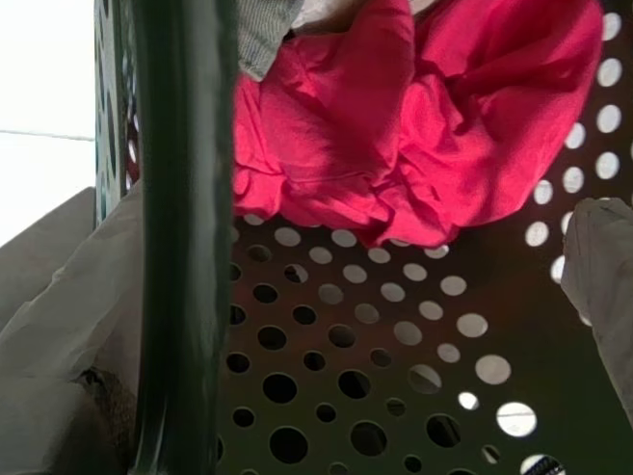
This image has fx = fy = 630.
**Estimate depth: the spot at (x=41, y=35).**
about 396 millimetres

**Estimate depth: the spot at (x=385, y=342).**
about 327 millimetres

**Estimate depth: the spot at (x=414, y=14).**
about 335 millimetres

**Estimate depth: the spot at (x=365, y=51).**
about 304 millimetres

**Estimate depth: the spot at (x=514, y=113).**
about 327 millimetres

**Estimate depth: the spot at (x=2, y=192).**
about 455 millimetres

